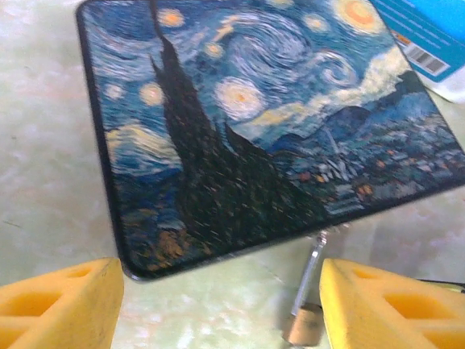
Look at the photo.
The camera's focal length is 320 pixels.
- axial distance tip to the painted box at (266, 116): 11.6 centimetres
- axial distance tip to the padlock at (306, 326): 6.8 centimetres
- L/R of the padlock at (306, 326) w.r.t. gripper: right
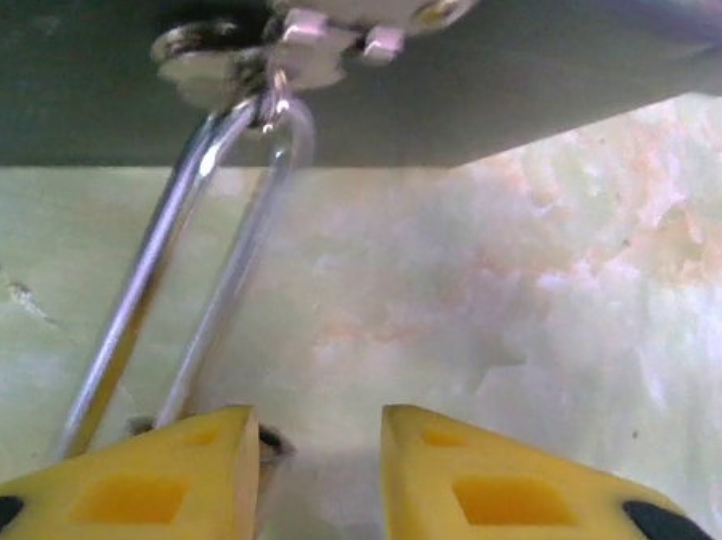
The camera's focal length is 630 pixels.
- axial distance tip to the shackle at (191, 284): 3.3 centimetres
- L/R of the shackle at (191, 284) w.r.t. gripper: left
